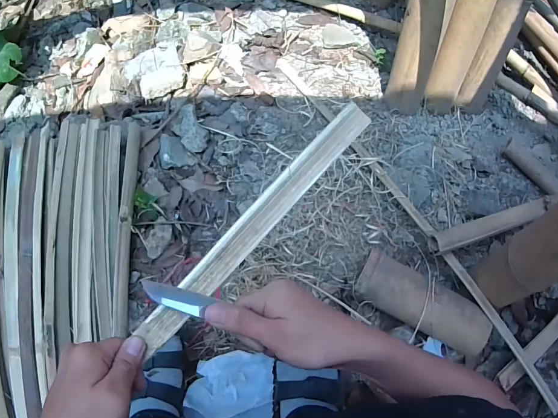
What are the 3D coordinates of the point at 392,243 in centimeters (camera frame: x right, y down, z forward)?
(22.0, 6.4, 69.4)

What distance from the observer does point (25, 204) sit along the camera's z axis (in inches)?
24.46

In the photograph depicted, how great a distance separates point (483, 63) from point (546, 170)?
28.7 cm

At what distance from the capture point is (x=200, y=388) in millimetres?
559

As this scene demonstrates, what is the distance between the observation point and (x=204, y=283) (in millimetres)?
286

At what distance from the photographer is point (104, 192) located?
2.194 feet

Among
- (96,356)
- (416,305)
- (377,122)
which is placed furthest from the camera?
(377,122)

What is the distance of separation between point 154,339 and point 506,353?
66.9 cm

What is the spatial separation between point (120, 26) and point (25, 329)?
89.2 cm

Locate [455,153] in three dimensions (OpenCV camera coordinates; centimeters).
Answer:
(39.5, -12.8, 76.1)

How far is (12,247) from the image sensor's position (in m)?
0.584

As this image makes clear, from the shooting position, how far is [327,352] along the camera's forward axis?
272 mm

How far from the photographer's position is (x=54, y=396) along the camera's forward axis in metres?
0.215

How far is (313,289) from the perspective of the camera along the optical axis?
26.22 inches

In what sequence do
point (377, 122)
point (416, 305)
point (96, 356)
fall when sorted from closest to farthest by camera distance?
point (96, 356) → point (416, 305) → point (377, 122)

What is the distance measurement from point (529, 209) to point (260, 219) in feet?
1.896

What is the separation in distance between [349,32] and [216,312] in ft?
3.118

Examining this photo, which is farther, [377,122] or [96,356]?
[377,122]

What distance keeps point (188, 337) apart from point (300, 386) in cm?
21.0

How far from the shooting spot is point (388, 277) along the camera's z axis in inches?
23.05

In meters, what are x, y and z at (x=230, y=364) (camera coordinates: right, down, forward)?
(-0.077, 0.256, 0.572)

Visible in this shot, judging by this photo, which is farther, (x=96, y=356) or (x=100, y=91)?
(x=100, y=91)

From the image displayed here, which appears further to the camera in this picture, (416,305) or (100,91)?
(100,91)
